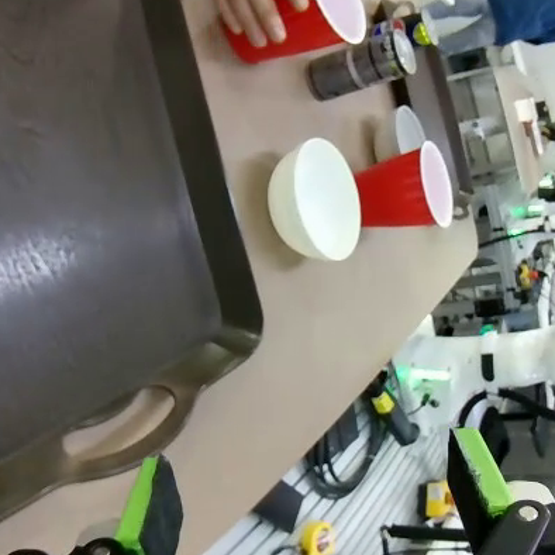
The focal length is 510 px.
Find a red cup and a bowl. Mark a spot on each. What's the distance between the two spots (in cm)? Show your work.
Red cup: pixel (407, 189), depth ≈ 50.8 cm
Bowl: pixel (313, 196), depth ≈ 45.0 cm
Difference in the image plane ≈ 10.2 cm
Depth difference = 50.8 − 45.0 = 5.8 cm
Total distance = √(difference in the image plane² + depth difference²) = √(10.2² + 5.8²) = 11.7 cm
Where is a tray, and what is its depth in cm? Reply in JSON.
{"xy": [44, 252], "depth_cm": 28.0}
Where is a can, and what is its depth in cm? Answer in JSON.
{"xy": [379, 59], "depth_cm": 49.9}
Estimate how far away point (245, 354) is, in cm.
37.5
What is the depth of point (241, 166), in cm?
43.6
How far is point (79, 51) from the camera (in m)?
0.308
